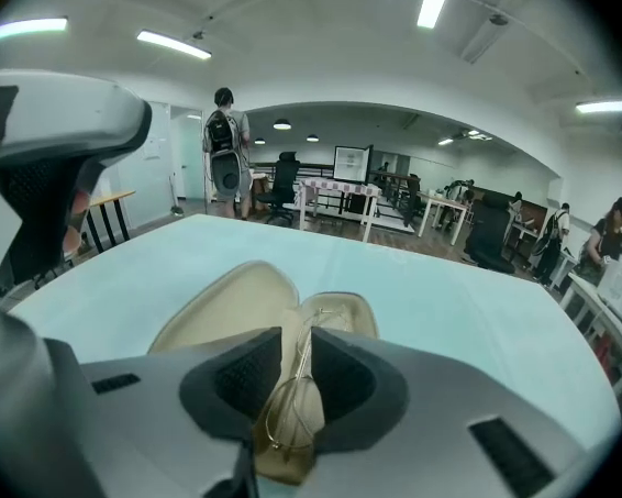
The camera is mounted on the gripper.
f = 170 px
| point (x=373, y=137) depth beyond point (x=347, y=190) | 2.54 m |
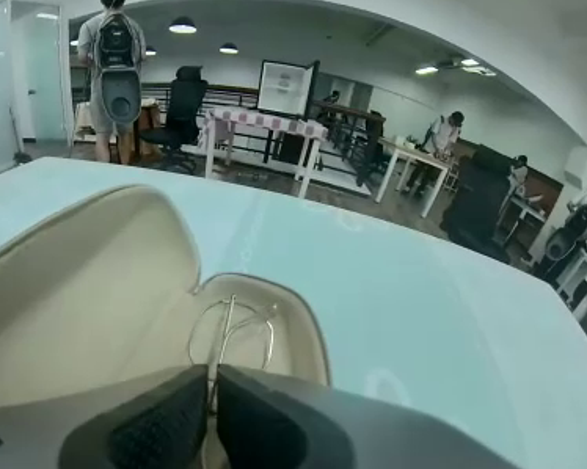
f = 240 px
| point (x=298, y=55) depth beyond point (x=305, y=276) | 4.28 m |
